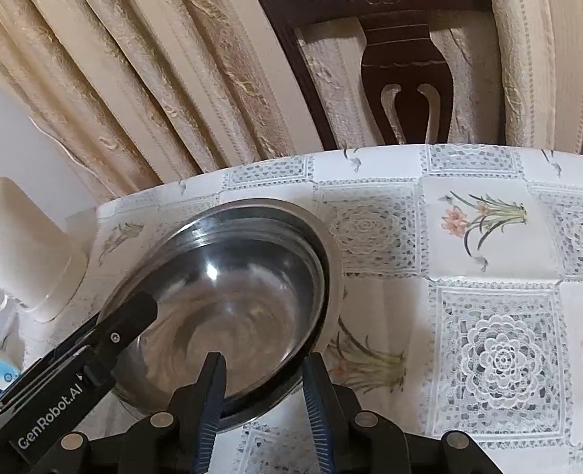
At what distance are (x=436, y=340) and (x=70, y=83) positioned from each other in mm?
804

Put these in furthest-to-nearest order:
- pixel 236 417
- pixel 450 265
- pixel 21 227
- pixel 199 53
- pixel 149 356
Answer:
pixel 199 53
pixel 21 227
pixel 450 265
pixel 149 356
pixel 236 417

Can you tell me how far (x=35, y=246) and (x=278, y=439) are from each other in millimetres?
345

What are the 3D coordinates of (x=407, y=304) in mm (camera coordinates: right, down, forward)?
(75, 41, 183)

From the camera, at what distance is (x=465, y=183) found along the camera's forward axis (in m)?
0.233

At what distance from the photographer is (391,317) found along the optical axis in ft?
0.593

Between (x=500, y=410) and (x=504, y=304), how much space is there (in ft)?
0.223

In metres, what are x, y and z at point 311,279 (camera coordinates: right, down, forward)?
(0.011, 0.022, 0.163)

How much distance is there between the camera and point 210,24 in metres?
0.463

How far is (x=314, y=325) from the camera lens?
0.136 m

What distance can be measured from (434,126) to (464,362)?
1.563ft

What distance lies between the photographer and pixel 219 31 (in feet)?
1.553

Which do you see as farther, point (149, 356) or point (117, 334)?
point (149, 356)

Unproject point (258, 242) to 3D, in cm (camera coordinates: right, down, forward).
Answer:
(-2.1, 0.3, 19.3)

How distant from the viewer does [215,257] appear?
0.668 feet

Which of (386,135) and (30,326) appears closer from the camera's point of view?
(30,326)

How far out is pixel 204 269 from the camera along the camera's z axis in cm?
20.3

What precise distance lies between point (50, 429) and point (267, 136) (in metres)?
0.661

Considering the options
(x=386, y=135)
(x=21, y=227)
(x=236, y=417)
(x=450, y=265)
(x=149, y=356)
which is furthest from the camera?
(x=386, y=135)

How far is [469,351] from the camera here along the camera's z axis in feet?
0.490

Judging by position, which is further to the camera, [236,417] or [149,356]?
[149,356]

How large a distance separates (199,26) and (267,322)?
21.17 inches

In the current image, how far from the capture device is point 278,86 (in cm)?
54.7
